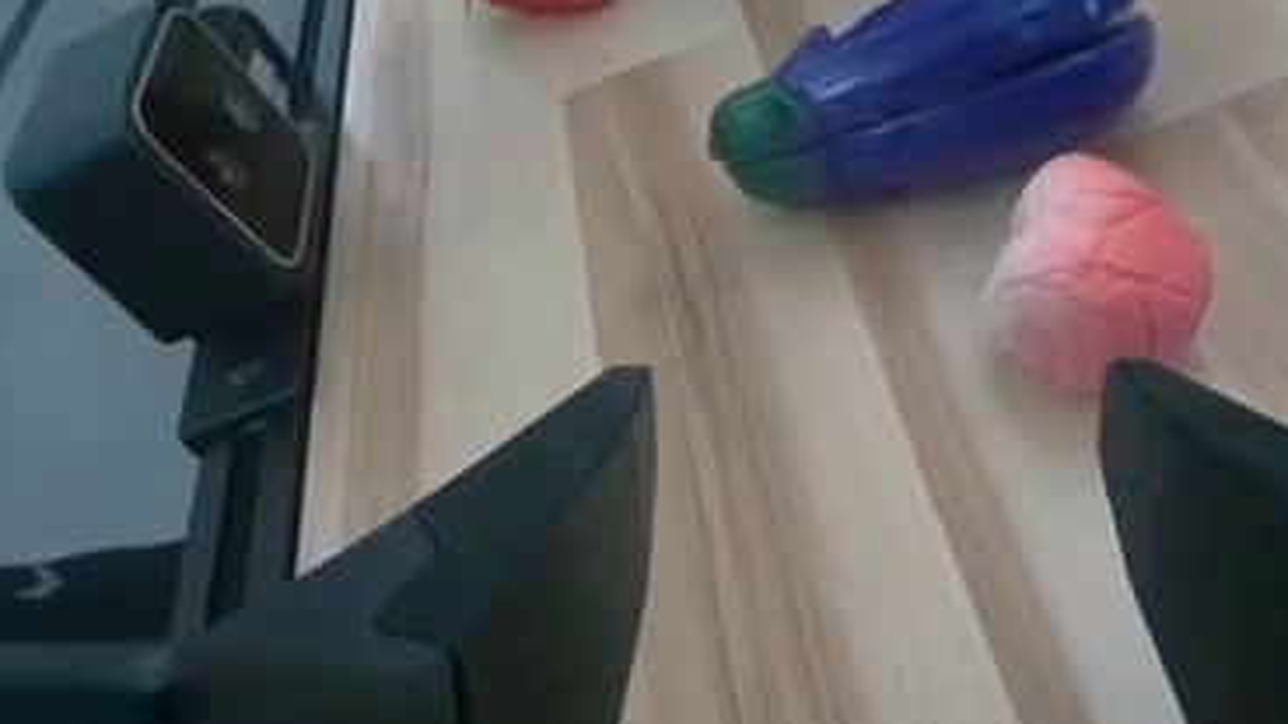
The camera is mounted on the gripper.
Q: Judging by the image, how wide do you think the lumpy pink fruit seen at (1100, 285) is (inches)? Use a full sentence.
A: In reality, the lumpy pink fruit seen at (1100, 285) is 1.0 inches wide.
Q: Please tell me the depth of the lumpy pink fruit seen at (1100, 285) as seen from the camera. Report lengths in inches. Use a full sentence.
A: The lumpy pink fruit seen at (1100, 285) has a depth from the camera of 5.6 inches.
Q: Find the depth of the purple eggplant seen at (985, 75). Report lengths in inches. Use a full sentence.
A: The scene depth at the purple eggplant seen at (985, 75) is 6.9 inches.
